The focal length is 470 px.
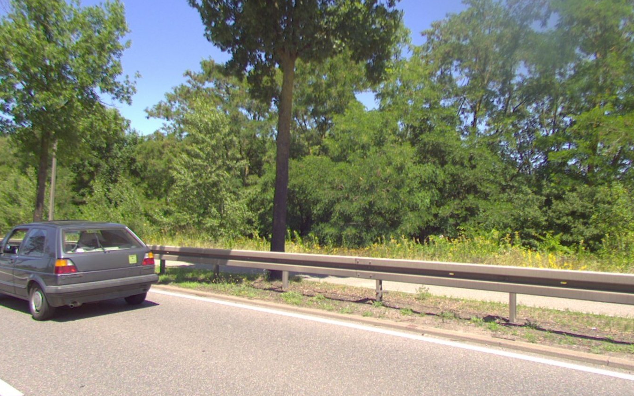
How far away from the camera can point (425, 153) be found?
66.5 feet

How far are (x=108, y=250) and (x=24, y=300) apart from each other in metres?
2.07

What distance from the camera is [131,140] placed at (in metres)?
43.9

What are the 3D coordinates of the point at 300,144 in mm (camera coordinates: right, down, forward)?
(-990, -3093, 27967)

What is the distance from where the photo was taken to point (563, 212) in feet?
54.4

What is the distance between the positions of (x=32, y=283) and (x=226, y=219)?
54.4 feet

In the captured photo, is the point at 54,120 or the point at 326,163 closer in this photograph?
the point at 54,120

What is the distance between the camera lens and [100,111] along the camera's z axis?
1622cm

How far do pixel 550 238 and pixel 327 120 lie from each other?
13.3 m

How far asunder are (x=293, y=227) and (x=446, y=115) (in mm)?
10145

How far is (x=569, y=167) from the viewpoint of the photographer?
718 inches

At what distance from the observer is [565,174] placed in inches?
711

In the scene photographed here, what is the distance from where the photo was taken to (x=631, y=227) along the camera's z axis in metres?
12.8

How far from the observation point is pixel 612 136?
50.4ft

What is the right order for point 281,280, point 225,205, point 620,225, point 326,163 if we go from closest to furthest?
point 281,280, point 620,225, point 326,163, point 225,205

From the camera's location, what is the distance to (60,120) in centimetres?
1665

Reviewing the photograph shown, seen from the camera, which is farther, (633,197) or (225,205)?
(225,205)

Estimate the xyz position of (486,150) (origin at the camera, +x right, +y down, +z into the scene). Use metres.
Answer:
(7.10, -1.94, 19.48)

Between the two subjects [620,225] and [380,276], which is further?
[620,225]

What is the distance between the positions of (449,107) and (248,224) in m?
12.9

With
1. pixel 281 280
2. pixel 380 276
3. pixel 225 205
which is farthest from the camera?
pixel 225 205

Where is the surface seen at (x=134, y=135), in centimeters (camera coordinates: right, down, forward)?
(-1711, -566, 4415)

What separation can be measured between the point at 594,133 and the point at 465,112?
8767 mm
